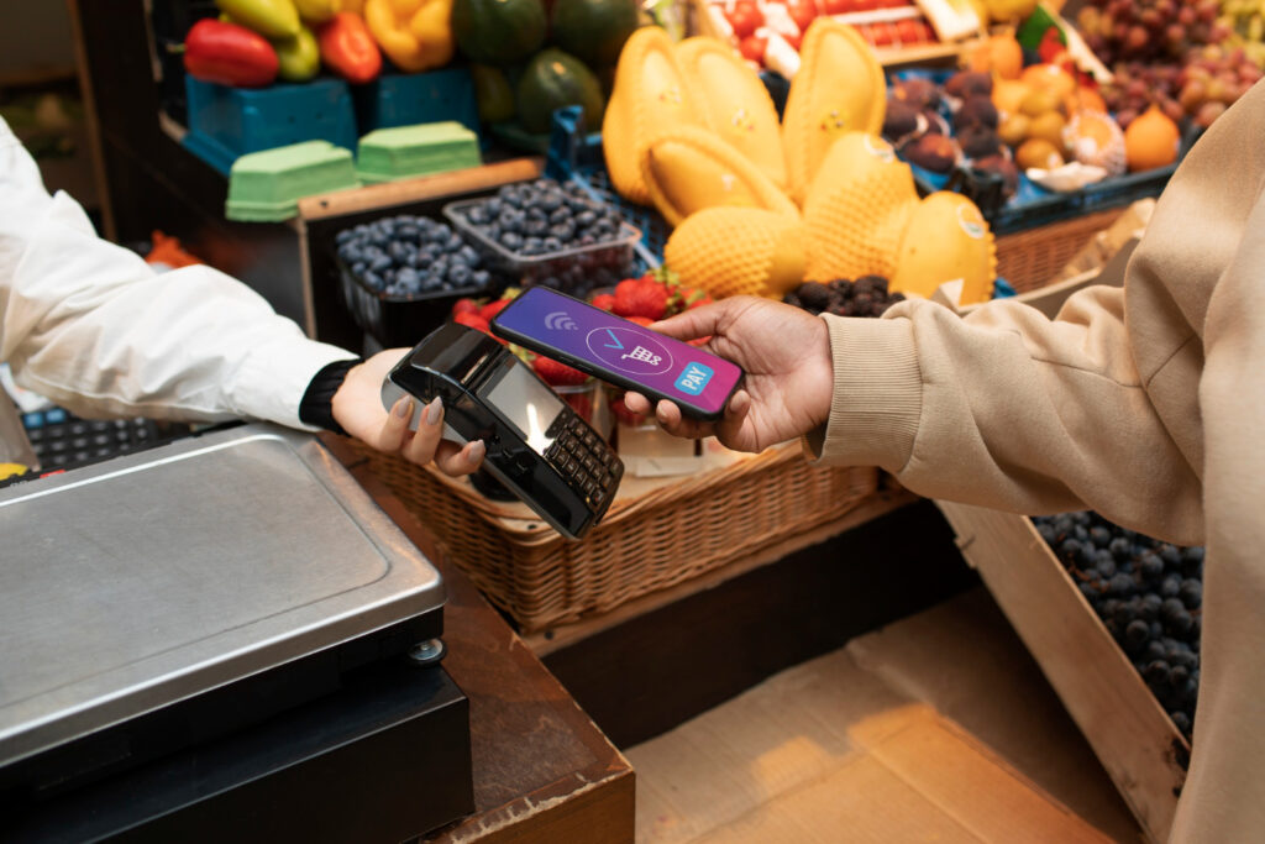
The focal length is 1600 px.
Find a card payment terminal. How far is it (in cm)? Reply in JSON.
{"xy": [512, 424], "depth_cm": 85.3}
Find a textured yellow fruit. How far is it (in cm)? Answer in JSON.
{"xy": [829, 99], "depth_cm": 145.5}
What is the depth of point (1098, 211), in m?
1.644
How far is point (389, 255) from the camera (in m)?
1.299
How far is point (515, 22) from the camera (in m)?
1.453
